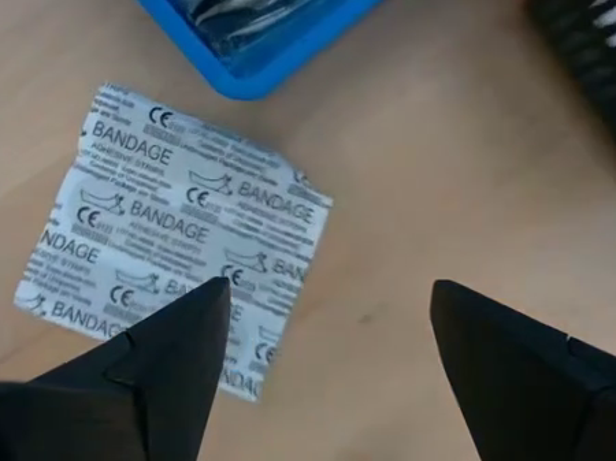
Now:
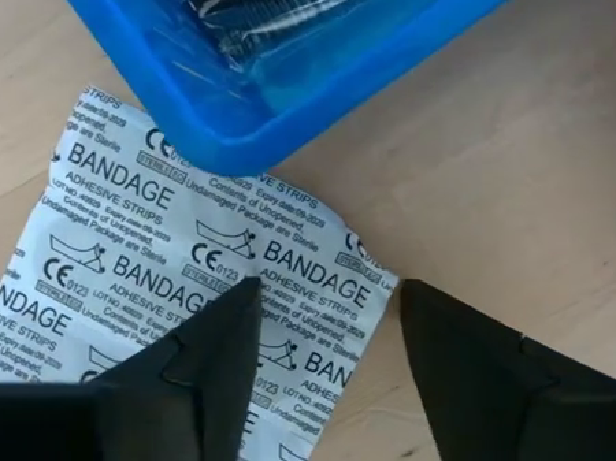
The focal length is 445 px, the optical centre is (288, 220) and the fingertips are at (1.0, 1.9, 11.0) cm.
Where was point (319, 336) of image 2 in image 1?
[282, 247]
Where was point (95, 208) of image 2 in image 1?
[114, 168]
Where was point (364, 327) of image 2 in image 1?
[312, 237]
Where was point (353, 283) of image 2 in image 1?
[302, 206]
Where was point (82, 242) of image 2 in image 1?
[106, 193]
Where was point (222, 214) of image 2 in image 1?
[207, 164]
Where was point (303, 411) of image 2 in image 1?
[274, 301]
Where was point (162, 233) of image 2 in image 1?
[164, 182]
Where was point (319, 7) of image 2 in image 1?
[276, 15]
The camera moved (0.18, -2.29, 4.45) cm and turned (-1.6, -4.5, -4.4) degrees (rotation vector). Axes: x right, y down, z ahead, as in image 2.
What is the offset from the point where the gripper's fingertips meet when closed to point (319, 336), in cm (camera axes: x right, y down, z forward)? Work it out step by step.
In image 1: (282, 247)
Lens distortion: small
Without the rotation = (282, 247) rotated by (1.6, 4.5, 4.4) degrees = (315, 235)
Disparity in y = 235 − 336 = -101 px
Pixels from centre = 235 − 220 = 15 px
Depth = (focal length × move down − pixels from centre × move ahead) ÷ disparity = (445 × (-2.29) − 15 × 4.45) ÷ (-101) = (-1019.05 − 66.75) ÷ (-101) = -1085.8 ÷ (-101) = 10.8 cm
Right of the camera = (x − centre x) × depth ÷ focal length = (319 − 288) × 10.8 ÷ 445 = 0.8 cm
Down from the camera = (y − centre y) × depth ÷ focal length = (336 − 220) × 10.8 ÷ 445 = 2.8 cm
From the fingertips = (right, down, depth) − fingertips = (0.8, 2.8, 10.8) − (1.0, 1.9, 11.0) = (-0.2, 0.9, -0.2) cm
Would the fingertips close on that exact spot? yes
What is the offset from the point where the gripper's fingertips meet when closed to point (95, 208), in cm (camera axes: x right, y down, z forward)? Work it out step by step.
In image 1: (114, 168)
Lens distortion: small
Without the rotation = (114, 168) rotated by (1.6, 4.5, 4.4) degrees = (157, 145)
Disparity in y = 145 − 208 = -63 px
Pixels from centre = 145 − 220 = -75 px
Depth = (focal length × move down − pixels from centre × move ahead) ÷ disparity = (445 × (-2.29) − (-75) × 4.45) ÷ (-63) = (-1019.05 − (-333.75)) ÷ (-63) = -685.3 ÷ (-63) = 10.9 cm
Right of the camera = (x − centre x) × depth ÷ focal length = (95 − 288) × 10.9 ÷ 445 = -4.7 cm
Down from the camera = (y − centre y) × depth ÷ focal length = (208 − 220) × 10.9 ÷ 445 = -0.3 cm
From the fingertips = (right, down, depth) − fingertips = (-4.7, -0.3, 10.9) − (1.0, 1.9, 11.0) = (-5.7, -2.2, -0.1) cm
Would the fingertips close on that exact spot? no
